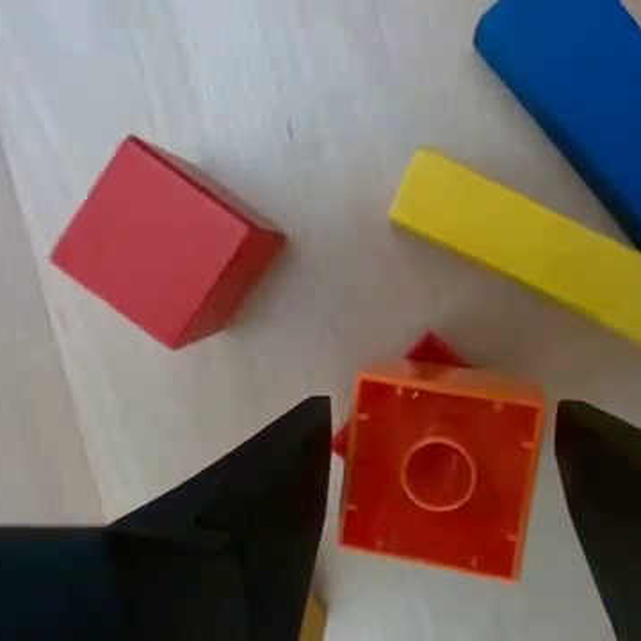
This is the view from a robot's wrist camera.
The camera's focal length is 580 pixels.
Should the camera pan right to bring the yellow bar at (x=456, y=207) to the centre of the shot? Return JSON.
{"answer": "yes"}

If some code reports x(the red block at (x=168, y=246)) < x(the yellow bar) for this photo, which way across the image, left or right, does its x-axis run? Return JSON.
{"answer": "right"}

